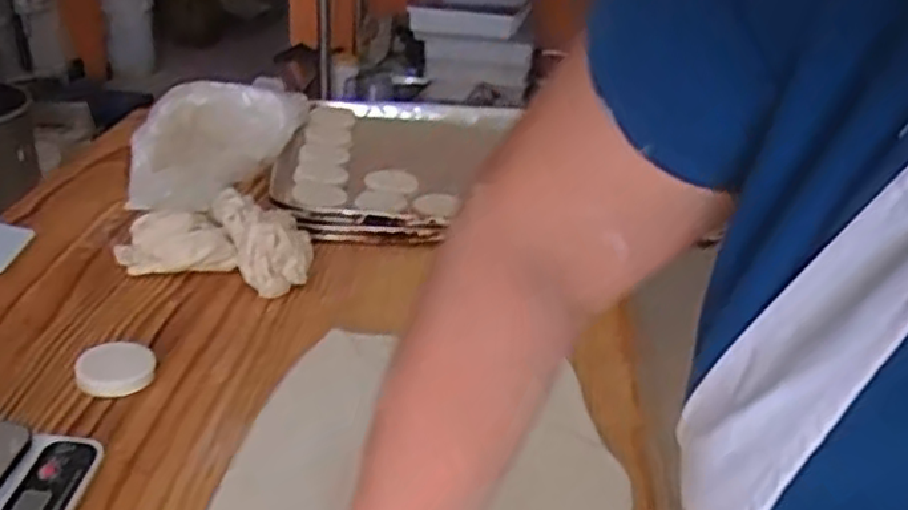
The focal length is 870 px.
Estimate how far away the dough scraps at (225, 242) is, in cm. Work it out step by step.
Edge pixels: (129, 228), (313, 259)
Real span ≈ 20.7 cm
Span in the image = √((313 − 129)² + (259 − 228)²) = 187 px
Distance from the camera = focal length × real span ÷ span in the image = 870 × 20.7 ÷ 187 = 96.3 cm
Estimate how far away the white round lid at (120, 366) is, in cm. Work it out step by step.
Edge pixels: (74, 370), (155, 370)
Real span ≈ 7.7 cm
Span in the image = 155 − 74 = 81 px
Distance from the camera = focal length × real span ÷ span in the image = 870 × 7.7 ÷ 81 = 82.7 cm
